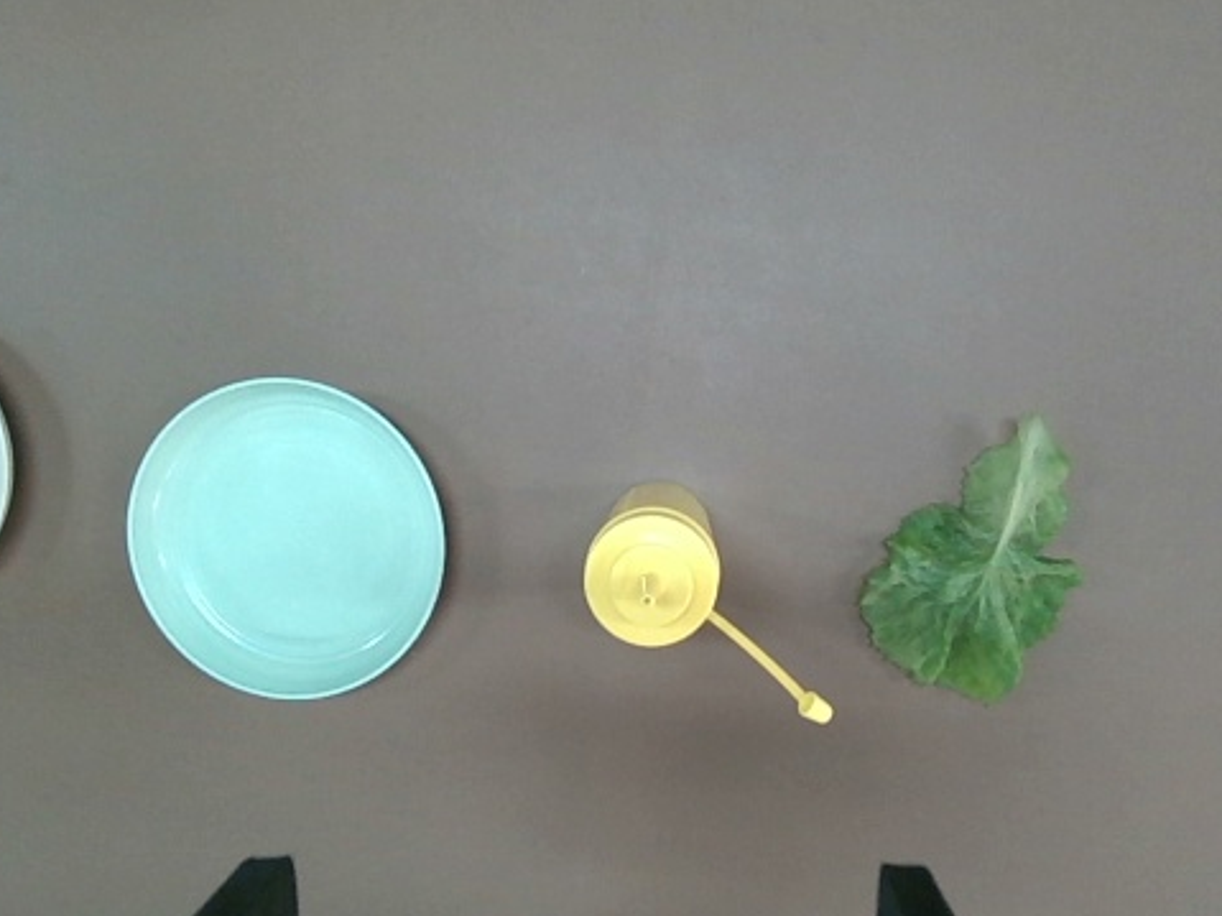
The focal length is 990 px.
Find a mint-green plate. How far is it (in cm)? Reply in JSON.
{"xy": [284, 511], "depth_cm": 61.6}
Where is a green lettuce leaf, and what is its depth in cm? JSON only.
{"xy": [965, 595], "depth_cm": 59.1}
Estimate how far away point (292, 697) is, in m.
0.61
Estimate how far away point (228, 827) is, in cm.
65.5
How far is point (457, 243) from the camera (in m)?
0.60
